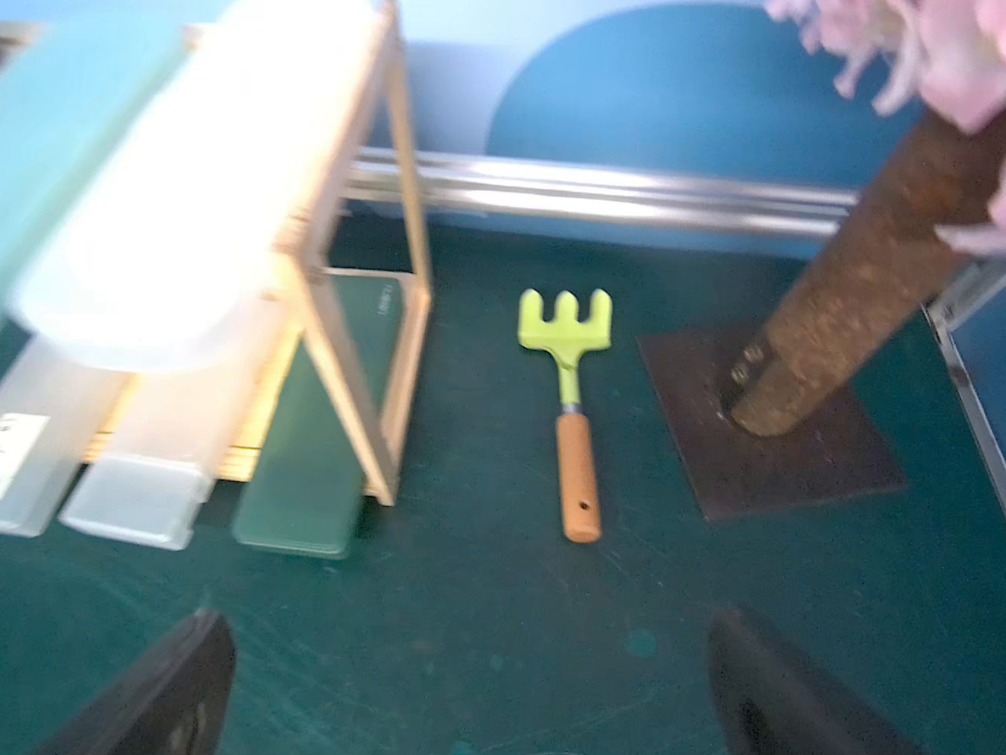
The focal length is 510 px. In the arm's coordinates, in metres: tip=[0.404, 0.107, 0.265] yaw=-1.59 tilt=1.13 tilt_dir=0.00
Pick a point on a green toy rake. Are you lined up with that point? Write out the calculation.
Green toy rake: pixel (569, 326)
Where the gripper would land, going straight down: (473, 743)
Offset right in the image ≈ 0.081 m
Offset up in the image ≈ 0.262 m
Image right, in the arm's axes = (cos(yaw), sin(yaw)) = (cos(-1.59), sin(-1.59)) = (-0.019, -1.000)
Image up, in the arm's axes = (-sin(yaw), cos(yaw)) = (1.000, -0.019)
Move = offset right × image right + offset up × image up = 0.081 × (-0.019, -1.000) + 0.262 × (1.000, -0.019) = (0.260, -0.086) m
Target = tip + move = (0.404, 0.107) + (0.260, -0.086) = (0.664, 0.021) m
Length of the move = √(0.260² + (-0.086)²) = 0.274 m
Lined up (within 0.02 m)? 0.274 ≥ 0.02, so no
